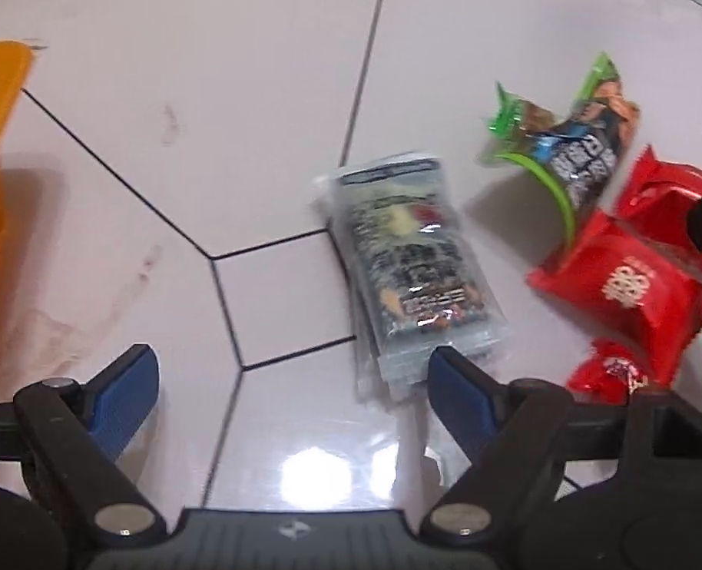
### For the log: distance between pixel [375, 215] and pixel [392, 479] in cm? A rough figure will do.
Around 9 cm.

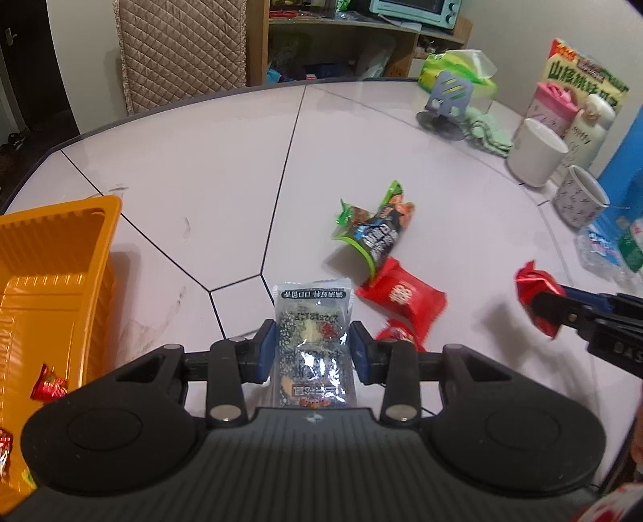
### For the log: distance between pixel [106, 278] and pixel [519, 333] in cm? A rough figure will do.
Around 37 cm.

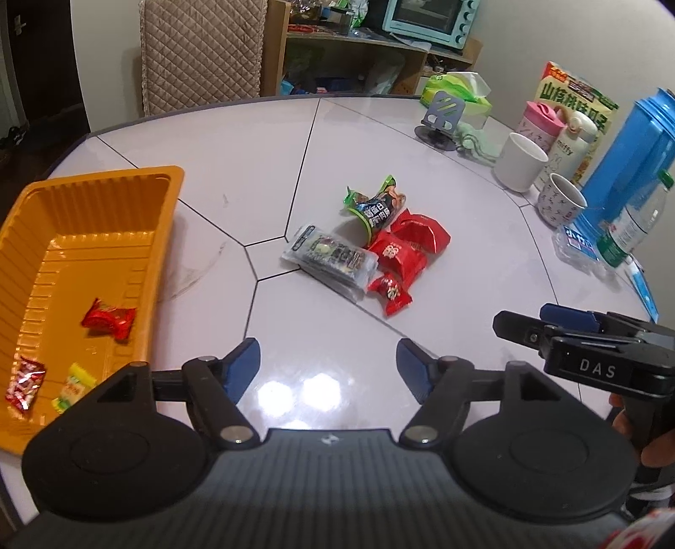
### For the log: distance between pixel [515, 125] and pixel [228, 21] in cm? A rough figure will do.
Around 118 cm.

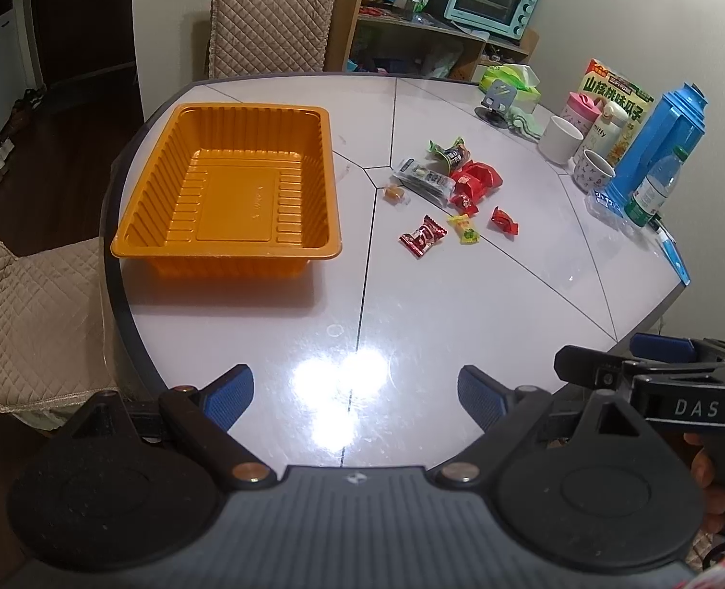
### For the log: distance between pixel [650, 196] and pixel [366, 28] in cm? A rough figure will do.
Around 138 cm.

